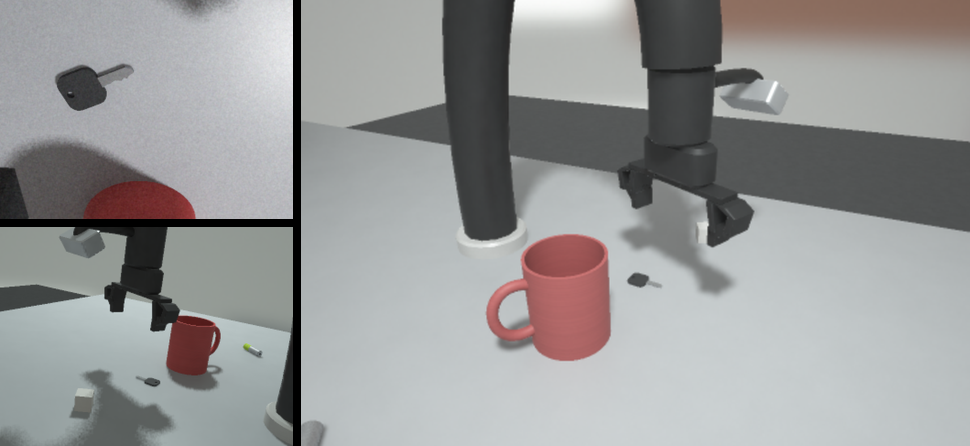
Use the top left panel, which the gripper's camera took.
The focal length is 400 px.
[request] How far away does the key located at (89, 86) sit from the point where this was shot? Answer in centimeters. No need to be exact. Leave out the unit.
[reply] 21
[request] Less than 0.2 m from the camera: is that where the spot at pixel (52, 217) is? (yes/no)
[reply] no
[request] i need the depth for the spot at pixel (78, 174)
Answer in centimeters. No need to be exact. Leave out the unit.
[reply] 25
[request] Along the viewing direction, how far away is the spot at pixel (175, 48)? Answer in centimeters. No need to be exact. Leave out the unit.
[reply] 20
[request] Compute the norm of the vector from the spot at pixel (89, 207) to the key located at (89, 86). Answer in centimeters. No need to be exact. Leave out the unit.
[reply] 9
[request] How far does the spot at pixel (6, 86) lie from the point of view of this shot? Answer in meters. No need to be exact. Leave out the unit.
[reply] 0.22
